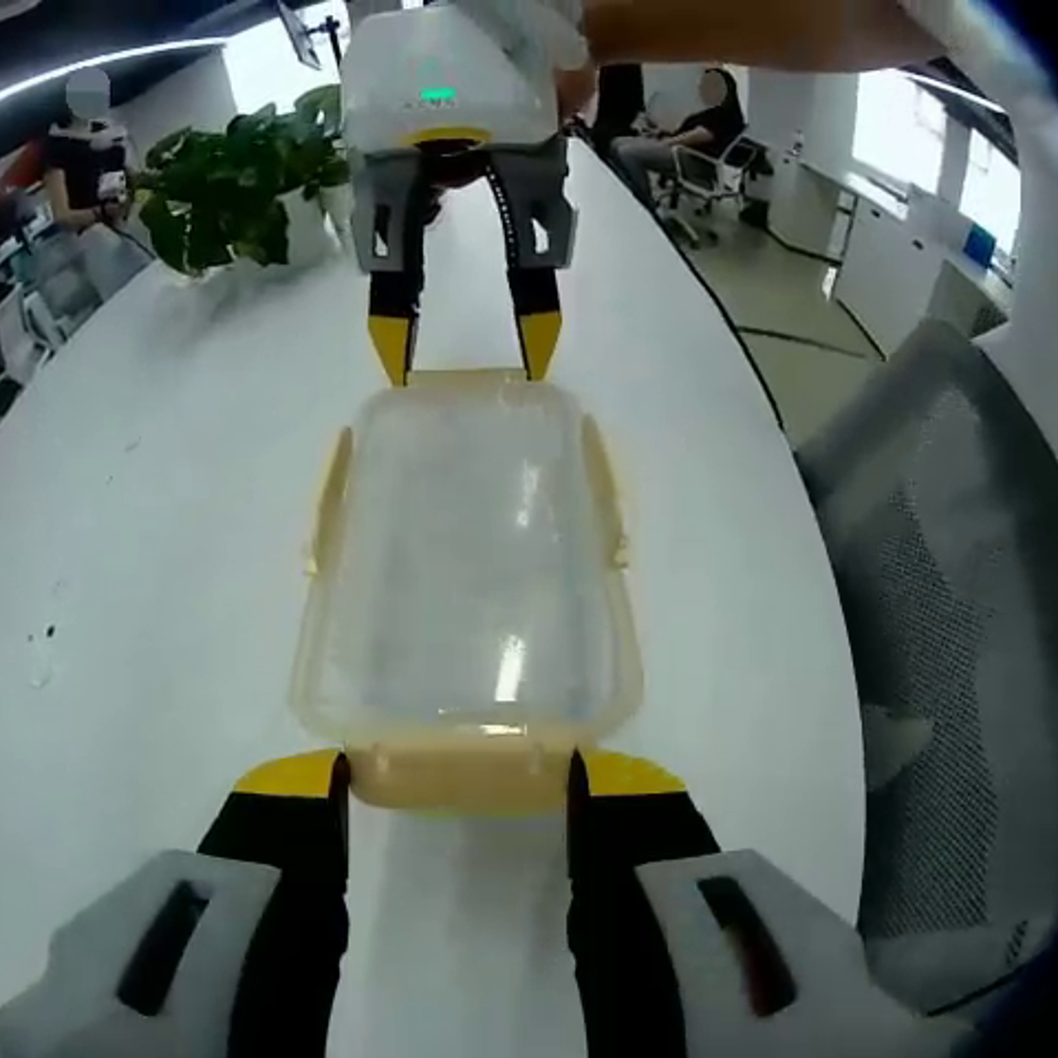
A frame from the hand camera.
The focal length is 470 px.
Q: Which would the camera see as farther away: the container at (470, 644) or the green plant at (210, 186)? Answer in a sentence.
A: Of the container at (470, 644) and the green plant at (210, 186), the camera is farther from the green plant.
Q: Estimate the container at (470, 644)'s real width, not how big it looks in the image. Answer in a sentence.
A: The span of the container at (470, 644) from edge to edge is 131 mm.
